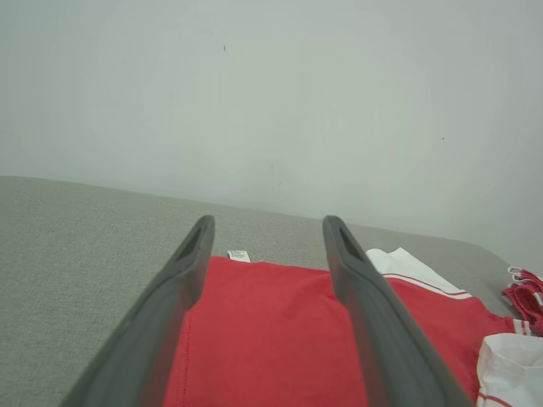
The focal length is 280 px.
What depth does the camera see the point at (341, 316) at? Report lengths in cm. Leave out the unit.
29
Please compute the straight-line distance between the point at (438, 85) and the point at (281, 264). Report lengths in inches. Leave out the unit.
22
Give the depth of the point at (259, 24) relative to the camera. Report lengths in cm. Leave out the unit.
49
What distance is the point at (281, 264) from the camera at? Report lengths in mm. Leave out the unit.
329
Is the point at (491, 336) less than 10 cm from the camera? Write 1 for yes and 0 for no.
0
